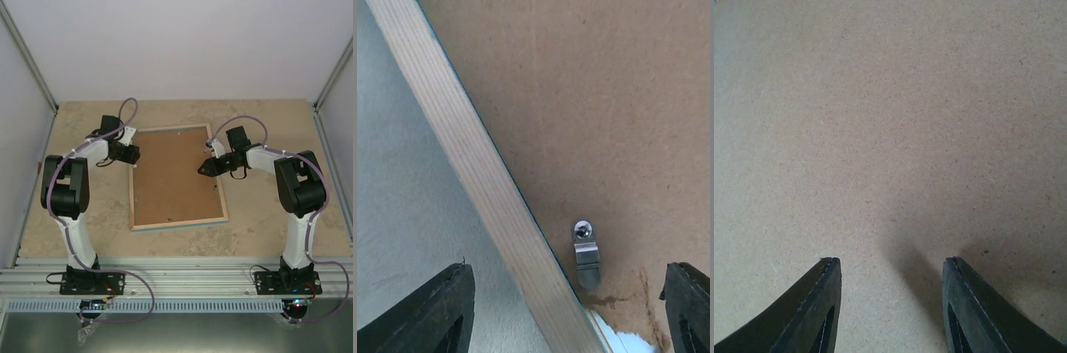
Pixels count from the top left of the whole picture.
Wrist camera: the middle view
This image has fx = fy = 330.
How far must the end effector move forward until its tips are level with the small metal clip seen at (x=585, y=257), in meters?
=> approx. 0.019 m
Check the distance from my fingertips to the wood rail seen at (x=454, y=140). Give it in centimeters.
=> approx. 5.6 cm
